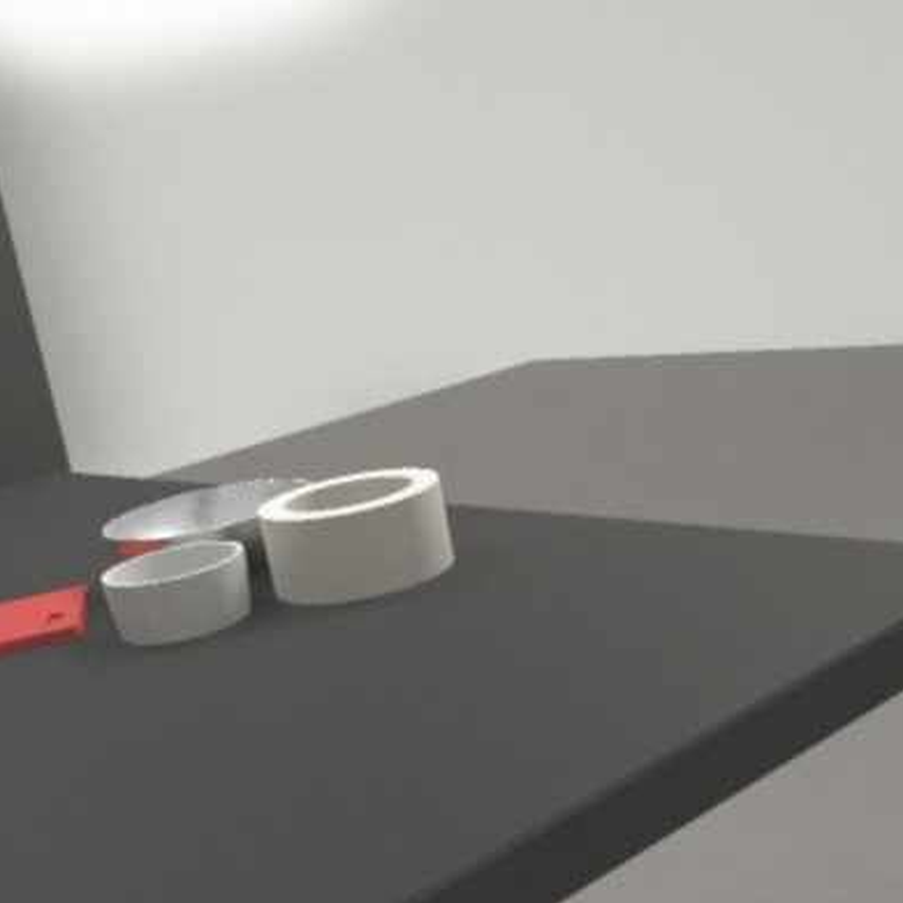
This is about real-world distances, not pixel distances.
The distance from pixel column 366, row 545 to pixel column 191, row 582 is 95 mm.
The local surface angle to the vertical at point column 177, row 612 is 6°.
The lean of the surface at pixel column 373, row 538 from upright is 0°.
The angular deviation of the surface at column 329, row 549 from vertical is 0°.
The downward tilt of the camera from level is 10°.
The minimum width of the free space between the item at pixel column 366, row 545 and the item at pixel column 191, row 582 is 14 mm.
